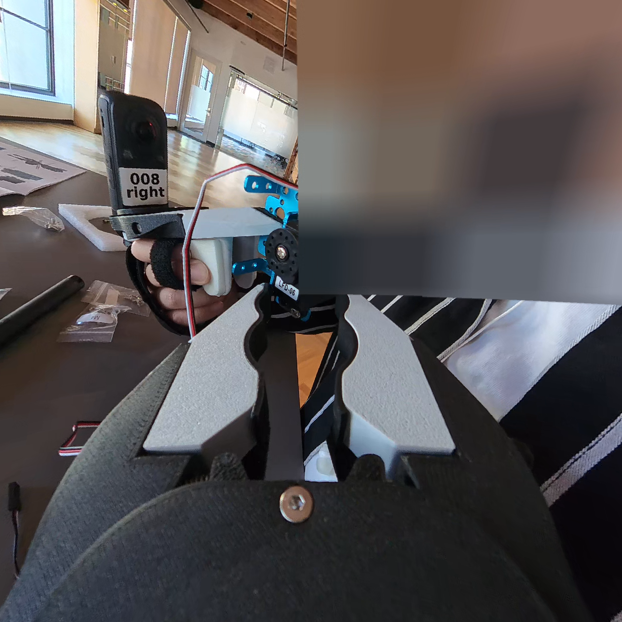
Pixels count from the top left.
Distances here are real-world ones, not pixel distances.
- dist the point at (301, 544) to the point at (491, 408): 0.154 meters
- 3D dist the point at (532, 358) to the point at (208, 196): 4.647 meters
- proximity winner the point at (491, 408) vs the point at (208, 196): the point at (491, 408)
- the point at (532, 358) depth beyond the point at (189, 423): 0.090 meters
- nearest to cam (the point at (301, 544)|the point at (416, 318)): the point at (301, 544)
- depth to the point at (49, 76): 4.163 meters
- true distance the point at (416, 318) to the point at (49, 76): 6.721 meters
